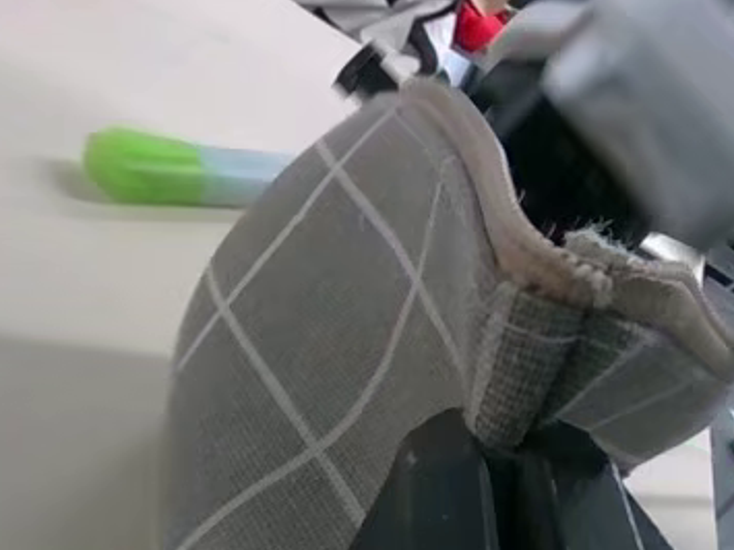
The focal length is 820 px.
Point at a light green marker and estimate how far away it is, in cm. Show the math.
Position in the image: (141, 168)
Opposite edges: (179, 204), (190, 143)
Span in pixels = √((190 − 179)² + (204 − 143)²) = 62 px
True span ≈ 2.3 cm
Depth = focal length × true span ÷ span in pixels = 820 × 2.3 ÷ 62 = 30.4 cm
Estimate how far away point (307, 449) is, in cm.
12.6
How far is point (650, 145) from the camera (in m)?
0.150
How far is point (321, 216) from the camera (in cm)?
15.4
